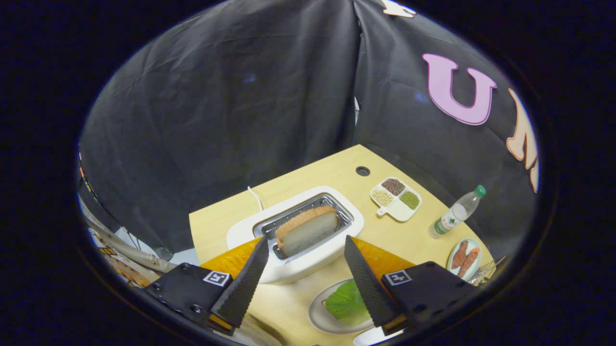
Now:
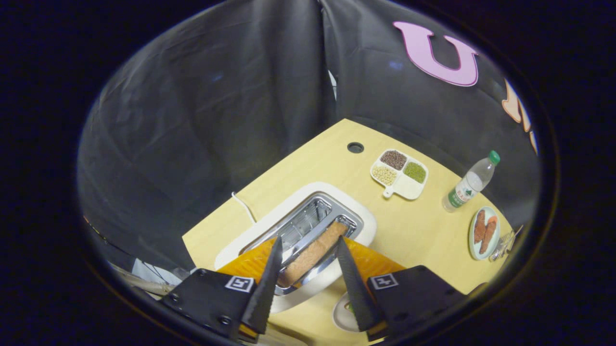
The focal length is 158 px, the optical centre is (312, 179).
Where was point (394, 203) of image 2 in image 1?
[385, 222]
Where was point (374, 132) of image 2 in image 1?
[382, 161]
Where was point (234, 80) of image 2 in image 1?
[273, 90]
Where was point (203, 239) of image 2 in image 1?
[208, 221]
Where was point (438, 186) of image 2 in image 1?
[428, 214]
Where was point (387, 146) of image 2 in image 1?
[391, 174]
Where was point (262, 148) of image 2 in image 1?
[281, 155]
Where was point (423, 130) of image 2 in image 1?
[427, 164]
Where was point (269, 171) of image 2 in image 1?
[284, 176]
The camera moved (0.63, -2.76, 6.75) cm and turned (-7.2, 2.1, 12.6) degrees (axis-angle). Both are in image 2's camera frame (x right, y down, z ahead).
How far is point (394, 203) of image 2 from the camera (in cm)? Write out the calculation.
In image 1: (385, 222)
Lens distortion: too large to triangulate
Depth by eye ≈ 35.0 cm
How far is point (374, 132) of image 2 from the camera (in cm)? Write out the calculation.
In image 1: (382, 161)
Lens distortion: too large to triangulate
Depth by eye ≈ 54.1 cm
